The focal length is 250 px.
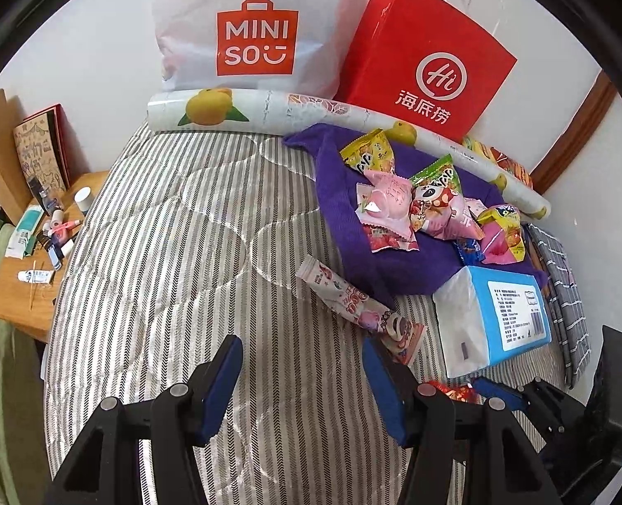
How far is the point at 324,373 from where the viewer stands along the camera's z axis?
16.8 cm

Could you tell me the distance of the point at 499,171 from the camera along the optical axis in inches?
14.35

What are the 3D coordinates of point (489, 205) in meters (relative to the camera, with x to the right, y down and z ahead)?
(0.315, -0.092, 0.363)

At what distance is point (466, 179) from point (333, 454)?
427mm

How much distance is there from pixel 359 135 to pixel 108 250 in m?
0.310

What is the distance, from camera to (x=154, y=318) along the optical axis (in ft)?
0.511

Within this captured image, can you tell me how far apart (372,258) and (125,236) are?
0.210 m

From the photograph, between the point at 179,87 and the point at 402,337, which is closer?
the point at 402,337

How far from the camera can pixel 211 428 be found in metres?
0.062

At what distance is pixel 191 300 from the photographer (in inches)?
6.75

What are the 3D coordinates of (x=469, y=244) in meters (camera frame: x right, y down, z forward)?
(0.194, -0.014, 0.268)

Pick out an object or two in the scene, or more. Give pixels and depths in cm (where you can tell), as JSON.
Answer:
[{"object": "white Miniso bag", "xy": [249, 39]}, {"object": "long pink packet", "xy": [348, 299], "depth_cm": 17.9}, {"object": "red paper bag", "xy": [422, 64]}, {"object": "cluttered bedside table", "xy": [31, 261]}, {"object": "rolled mat", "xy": [307, 113], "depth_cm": 27.4}, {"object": "blue tissue pack", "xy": [497, 315], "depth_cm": 16.6}]

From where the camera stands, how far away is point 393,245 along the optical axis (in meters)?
0.234

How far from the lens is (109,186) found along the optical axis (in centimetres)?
20.4

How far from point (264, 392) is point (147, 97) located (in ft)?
1.668

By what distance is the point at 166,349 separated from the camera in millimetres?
146

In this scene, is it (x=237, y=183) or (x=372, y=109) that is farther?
(x=372, y=109)

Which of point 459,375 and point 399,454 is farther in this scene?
point 459,375
